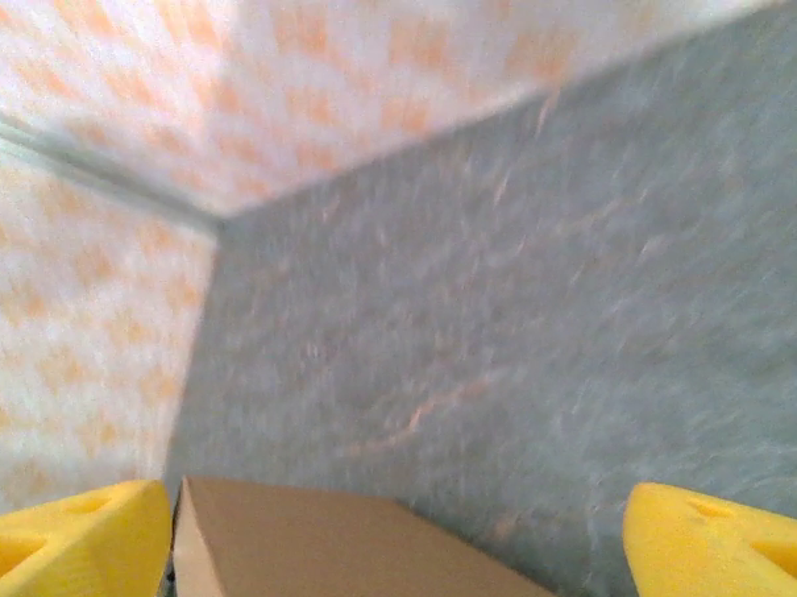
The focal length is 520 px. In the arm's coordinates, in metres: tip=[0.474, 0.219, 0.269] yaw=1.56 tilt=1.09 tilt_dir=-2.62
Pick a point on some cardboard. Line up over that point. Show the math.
Cardboard: pixel (339, 568)
Going straight down, the gripper lands at: (742, 524)
Offset right in the image ≈ -0.122 m
Offset up in the image ≈ -0.017 m
Image right, in the arm's axes = (cos(yaw), sin(yaw)) = (cos(1.56), sin(1.56)) = (0.011, 1.000)
Image up, in the arm's axes = (-sin(yaw), cos(yaw)) = (-1.000, 0.011)
Move = offset right × image right + offset up × image up = -0.122 × (0.011, 1.000) + (-0.017) × (-1.000, 0.011) = (0.016, -0.122) m
Goal = tip + move = (0.474, 0.219) + (0.016, -0.122) = (0.490, 0.097) m
Distance to move = √(0.016² + (-0.122)²) = 0.123 m
Already lined up (within 0.02 m)? 0.123 ≥ 0.02, so no
